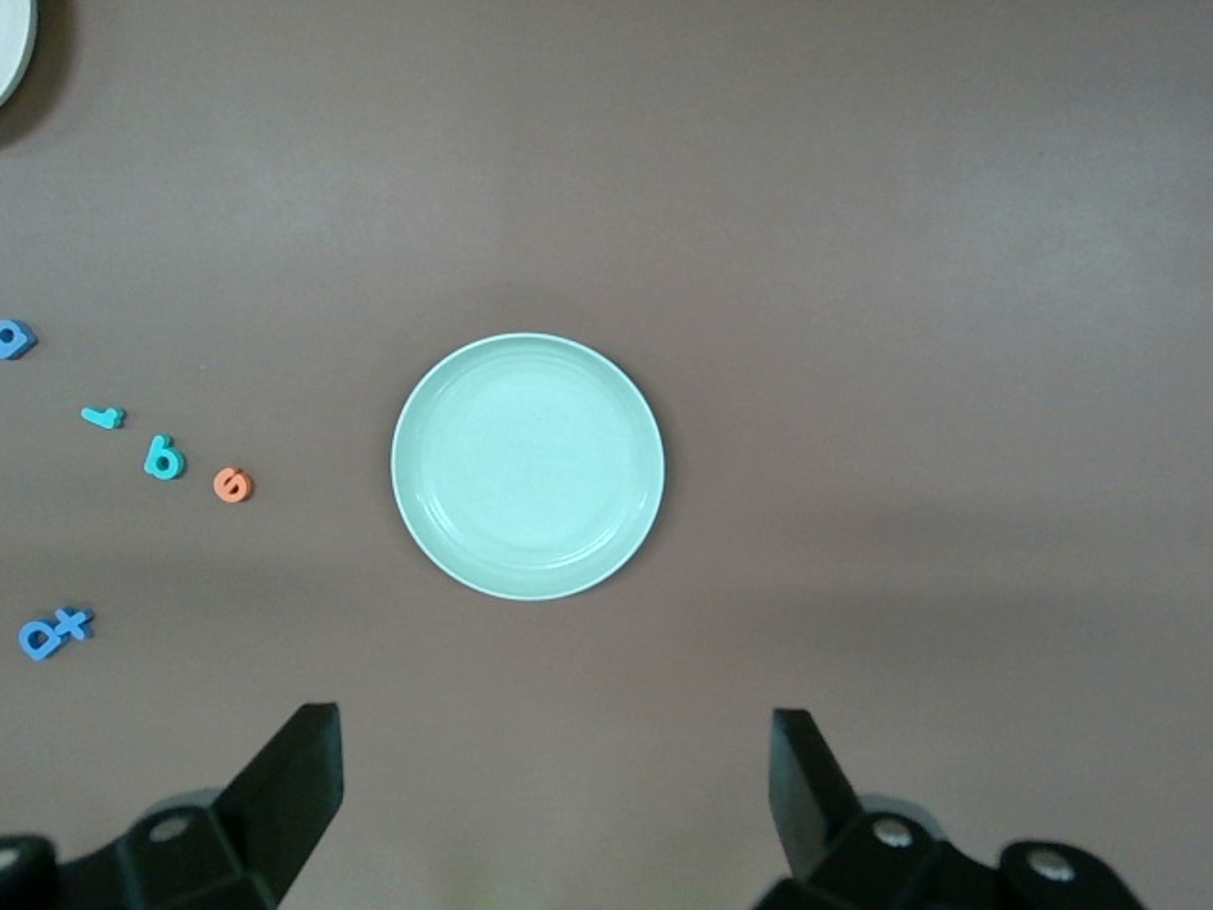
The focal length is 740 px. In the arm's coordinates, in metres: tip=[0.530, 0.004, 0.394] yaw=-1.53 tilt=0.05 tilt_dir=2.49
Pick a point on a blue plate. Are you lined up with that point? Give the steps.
Blue plate: at (527, 463)
Spot straight below the gripper: (608, 457)
Gap right in the image ≈ -0.061 m
Gap up in the image ≈ -0.005 m
Image right, in the arm's axes = (cos(yaw), sin(yaw)) = (cos(-1.53), sin(-1.53)) = (0.041, -0.999)
Image up, in the arm's axes = (-sin(yaw), cos(yaw)) = (0.999, 0.041)
Move = gap right * image right + gap up * image up = -0.061 * (0.041, -0.999) + (-0.005) * (0.999, 0.041) = (-0.007, 0.061) m
Goal = tip + move = (0.530, 0.004) + (-0.007, 0.061) = (0.523, 0.065) m
Distance to move = sqrt((-0.007)^2 + 0.061^2) = 0.061 m
Lined up (within 0.02 m)? 0.061 >= 0.02, so no
